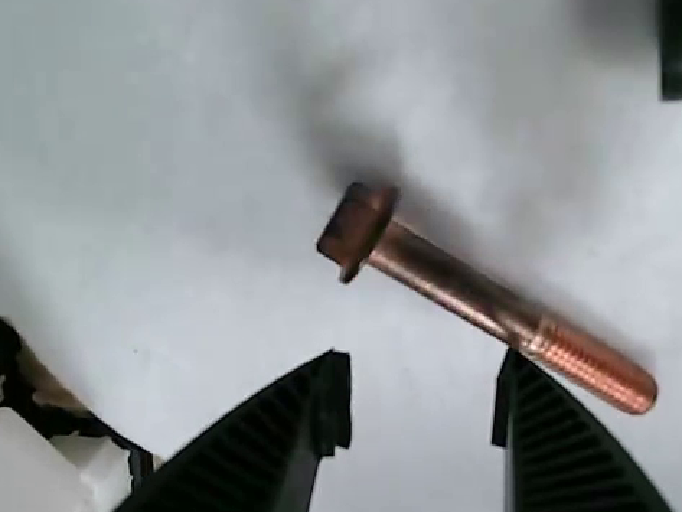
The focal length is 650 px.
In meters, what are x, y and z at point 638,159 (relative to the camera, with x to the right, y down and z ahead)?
(0.052, -0.017, 0.112)

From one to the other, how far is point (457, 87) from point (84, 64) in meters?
0.081

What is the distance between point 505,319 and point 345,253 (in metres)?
0.036

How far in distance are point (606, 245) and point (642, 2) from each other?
44 millimetres

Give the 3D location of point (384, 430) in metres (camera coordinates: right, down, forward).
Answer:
(0.012, 0.047, 0.175)

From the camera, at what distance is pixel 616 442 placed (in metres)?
0.098

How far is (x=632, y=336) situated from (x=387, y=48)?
7.6 centimetres

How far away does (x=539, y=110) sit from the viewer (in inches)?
4.49

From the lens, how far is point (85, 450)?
232 mm

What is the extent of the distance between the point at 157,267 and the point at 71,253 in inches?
1.06

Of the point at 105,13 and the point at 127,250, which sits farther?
the point at 127,250

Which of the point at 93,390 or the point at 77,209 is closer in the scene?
the point at 77,209

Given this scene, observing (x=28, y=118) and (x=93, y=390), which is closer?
(x=28, y=118)

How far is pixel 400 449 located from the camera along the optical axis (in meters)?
0.177

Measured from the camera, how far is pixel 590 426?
103mm

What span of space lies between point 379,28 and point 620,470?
0.083 meters

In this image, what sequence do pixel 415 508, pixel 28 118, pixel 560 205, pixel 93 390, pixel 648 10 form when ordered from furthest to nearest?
pixel 93 390 → pixel 415 508 → pixel 28 118 → pixel 560 205 → pixel 648 10

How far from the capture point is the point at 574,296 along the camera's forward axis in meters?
0.131

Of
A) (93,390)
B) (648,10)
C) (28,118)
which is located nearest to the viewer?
(648,10)

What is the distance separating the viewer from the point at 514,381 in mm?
117

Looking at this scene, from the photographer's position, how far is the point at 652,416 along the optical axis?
140mm

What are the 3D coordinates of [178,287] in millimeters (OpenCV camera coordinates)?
(-42, 8, 173)

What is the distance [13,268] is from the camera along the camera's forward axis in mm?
193
